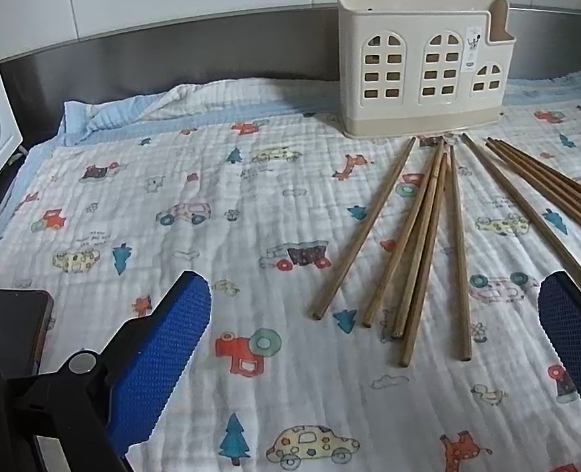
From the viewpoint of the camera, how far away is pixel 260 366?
25.4 cm

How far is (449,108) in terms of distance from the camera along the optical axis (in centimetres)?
40.4

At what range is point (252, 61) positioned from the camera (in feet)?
1.596

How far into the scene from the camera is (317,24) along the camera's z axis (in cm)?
45.6

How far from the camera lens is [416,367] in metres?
0.240

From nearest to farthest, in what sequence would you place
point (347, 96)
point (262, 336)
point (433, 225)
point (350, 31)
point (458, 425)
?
point (458, 425) → point (262, 336) → point (433, 225) → point (350, 31) → point (347, 96)

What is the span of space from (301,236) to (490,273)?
15.1 centimetres

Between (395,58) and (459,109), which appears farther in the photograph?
(459,109)

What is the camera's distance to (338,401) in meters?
0.232

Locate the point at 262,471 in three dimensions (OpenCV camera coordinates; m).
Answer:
(-0.022, 0.133, 0.204)

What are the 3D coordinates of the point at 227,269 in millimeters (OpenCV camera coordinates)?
(-49, 27, 315)

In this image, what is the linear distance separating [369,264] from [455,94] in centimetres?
22.5

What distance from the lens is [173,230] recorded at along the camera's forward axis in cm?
35.0

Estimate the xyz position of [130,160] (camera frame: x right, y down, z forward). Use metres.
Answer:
(-0.183, -0.077, 0.434)

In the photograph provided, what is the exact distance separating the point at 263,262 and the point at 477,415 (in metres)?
0.187

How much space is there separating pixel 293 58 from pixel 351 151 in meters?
0.170

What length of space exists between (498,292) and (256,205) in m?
0.214

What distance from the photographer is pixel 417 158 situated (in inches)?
15.54

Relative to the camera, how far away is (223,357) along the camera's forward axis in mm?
260

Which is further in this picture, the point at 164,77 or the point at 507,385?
the point at 164,77

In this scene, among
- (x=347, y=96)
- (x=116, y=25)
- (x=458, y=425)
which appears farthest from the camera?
(x=116, y=25)

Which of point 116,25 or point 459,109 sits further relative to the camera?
point 116,25

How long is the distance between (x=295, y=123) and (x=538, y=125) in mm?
297
